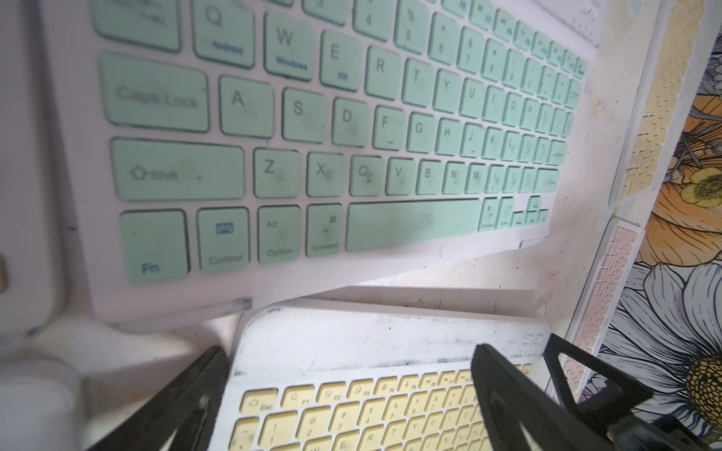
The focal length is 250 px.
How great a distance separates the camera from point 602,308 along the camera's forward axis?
1.167 ft

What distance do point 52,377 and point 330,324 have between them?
84 millimetres

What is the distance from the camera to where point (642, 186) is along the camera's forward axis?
312 millimetres

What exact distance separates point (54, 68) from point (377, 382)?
157 mm

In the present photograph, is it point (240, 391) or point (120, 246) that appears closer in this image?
point (120, 246)

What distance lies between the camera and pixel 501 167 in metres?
0.15

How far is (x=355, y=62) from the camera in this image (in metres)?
0.09

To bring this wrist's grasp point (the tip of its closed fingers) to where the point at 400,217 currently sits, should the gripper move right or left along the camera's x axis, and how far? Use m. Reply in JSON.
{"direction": "right", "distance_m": 0.022}

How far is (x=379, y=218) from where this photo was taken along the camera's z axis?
11.2 centimetres

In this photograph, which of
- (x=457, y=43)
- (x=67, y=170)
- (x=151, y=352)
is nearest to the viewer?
(x=67, y=170)

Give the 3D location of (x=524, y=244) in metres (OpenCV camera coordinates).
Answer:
(0.123, 0.017, 0.183)

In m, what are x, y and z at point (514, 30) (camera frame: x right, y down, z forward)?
(0.082, -0.089, 0.128)

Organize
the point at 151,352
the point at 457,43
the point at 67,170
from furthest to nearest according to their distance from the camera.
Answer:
the point at 457,43 → the point at 151,352 → the point at 67,170

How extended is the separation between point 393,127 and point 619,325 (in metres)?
0.64

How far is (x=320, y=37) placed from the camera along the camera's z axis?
3.26 inches

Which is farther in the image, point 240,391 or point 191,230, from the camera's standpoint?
point 240,391

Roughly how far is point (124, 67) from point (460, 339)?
0.613 ft

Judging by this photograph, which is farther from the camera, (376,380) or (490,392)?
(376,380)

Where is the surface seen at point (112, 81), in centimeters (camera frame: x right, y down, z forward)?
(-5.9, -3.1, 6.2)

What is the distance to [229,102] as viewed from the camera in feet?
0.24

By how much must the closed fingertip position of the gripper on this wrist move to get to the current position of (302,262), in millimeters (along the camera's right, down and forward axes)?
(-20, -34, 3)

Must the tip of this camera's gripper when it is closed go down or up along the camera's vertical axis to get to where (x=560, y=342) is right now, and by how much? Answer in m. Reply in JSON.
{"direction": "down", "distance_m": 0.050}

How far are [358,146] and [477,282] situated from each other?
0.434 ft

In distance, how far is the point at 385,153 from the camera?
0.10 metres

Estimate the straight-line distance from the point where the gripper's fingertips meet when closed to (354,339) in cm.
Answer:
2.2

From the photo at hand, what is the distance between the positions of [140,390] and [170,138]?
0.08 metres

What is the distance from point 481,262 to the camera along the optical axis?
0.17 m
